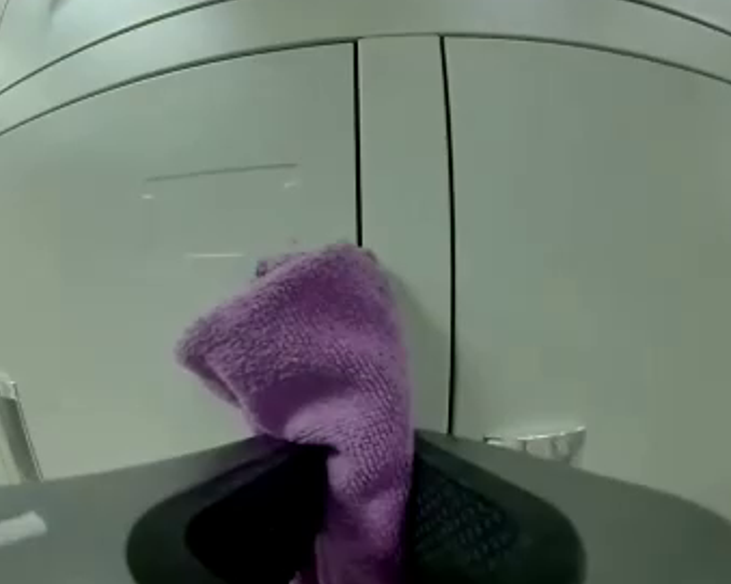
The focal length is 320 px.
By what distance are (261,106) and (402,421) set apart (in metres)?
0.117

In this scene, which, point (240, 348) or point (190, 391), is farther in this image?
point (190, 391)

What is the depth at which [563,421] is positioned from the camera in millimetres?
113

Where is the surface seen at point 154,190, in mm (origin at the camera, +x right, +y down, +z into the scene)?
(-85, -40, 114)

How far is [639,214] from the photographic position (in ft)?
0.327

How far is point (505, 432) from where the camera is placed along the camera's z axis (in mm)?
115

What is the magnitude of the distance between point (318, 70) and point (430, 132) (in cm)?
4.7

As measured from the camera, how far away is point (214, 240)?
4.49 inches

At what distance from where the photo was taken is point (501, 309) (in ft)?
0.358

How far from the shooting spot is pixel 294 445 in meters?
0.087

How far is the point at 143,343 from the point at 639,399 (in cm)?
20.9

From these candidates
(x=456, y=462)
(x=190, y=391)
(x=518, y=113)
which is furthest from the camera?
(x=190, y=391)

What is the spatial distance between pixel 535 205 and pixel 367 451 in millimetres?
96

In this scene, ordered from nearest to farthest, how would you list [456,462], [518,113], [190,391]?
[456,462]
[518,113]
[190,391]

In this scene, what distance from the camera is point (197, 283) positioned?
11.7 cm

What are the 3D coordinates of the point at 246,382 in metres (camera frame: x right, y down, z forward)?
(-0.033, 0.026, 0.088)

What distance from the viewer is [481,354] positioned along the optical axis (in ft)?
0.367

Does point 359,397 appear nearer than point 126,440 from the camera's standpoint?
Yes

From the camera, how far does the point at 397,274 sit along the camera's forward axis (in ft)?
0.362

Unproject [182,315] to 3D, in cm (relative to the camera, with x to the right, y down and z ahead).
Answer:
(-7.2, 1.0, 11.9)

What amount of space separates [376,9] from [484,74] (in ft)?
0.157

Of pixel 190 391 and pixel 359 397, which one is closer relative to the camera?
pixel 359 397

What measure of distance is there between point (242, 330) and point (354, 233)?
4.8 centimetres
